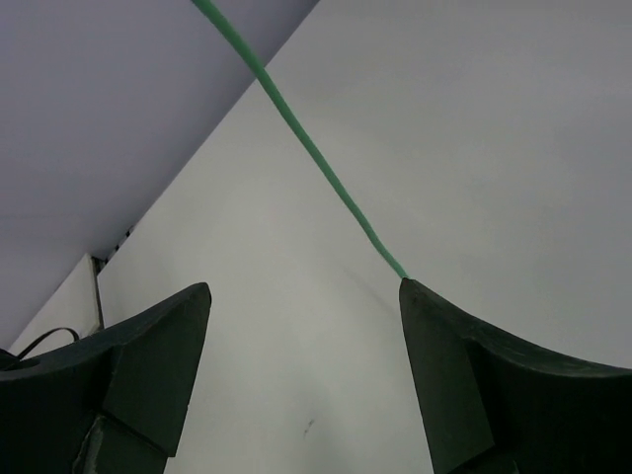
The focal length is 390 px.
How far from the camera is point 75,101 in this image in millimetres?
535

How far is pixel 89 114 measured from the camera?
551mm

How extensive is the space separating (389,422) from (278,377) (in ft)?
0.326

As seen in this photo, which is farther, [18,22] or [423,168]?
[18,22]

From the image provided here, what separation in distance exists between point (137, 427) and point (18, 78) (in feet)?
1.923

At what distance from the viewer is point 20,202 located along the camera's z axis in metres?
0.571

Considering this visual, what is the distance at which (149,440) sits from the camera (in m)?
0.096

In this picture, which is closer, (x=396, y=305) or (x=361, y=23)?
(x=396, y=305)

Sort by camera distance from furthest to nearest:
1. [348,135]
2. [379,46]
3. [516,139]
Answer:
1. [379,46]
2. [348,135]
3. [516,139]

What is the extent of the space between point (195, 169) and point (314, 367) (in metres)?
0.369

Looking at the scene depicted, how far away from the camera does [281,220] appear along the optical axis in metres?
0.384

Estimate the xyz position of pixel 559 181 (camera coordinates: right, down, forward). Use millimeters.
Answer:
(148, -36, 236)

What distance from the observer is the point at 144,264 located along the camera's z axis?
0.517m

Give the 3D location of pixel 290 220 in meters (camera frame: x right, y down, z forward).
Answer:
(-0.026, -0.018, 0.376)

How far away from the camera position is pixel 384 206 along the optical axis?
313 millimetres

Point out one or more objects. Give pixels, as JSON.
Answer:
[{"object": "cord", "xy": [320, 162]}]

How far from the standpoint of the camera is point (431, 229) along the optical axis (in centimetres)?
27.7

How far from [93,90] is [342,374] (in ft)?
1.710
